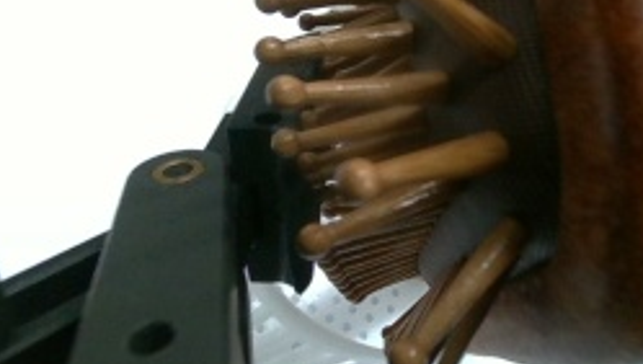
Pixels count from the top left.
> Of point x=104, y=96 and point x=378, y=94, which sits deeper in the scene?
Point x=104, y=96 is further away.
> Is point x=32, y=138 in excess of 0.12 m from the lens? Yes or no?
yes
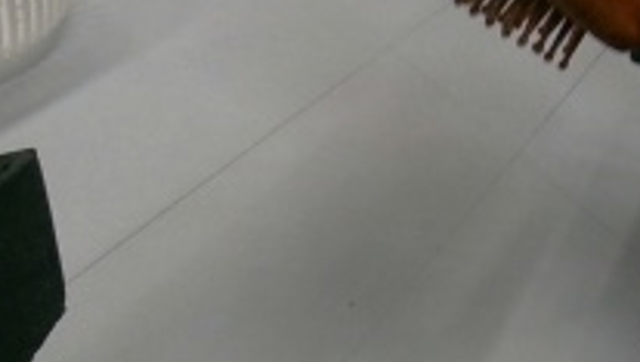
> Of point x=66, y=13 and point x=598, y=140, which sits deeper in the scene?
Point x=598, y=140 is further away.
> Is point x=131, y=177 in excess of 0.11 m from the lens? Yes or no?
yes
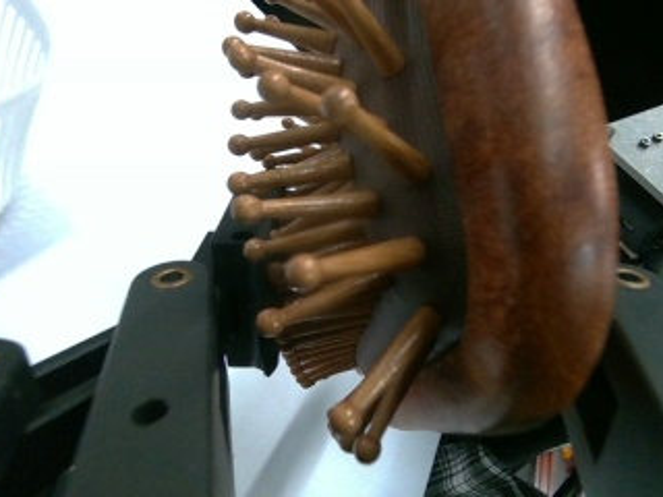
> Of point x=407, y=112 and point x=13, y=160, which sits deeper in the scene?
Point x=13, y=160 is further away.
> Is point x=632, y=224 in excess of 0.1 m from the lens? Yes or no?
yes
